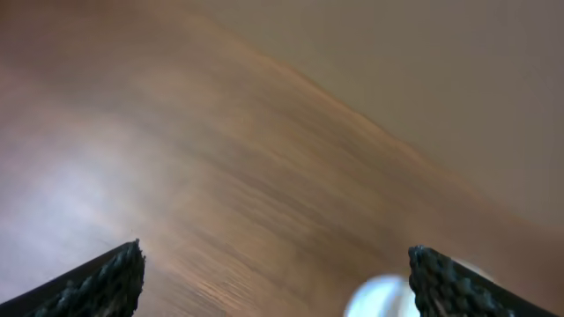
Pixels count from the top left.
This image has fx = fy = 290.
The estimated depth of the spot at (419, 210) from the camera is 455mm.
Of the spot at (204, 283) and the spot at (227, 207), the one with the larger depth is the spot at (227, 207).
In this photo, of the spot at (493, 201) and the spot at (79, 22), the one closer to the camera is the spot at (79, 22).
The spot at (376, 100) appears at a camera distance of 484mm.
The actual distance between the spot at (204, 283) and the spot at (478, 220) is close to 462mm.
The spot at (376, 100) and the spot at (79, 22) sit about 479mm from each other.
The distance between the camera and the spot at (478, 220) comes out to 488mm.
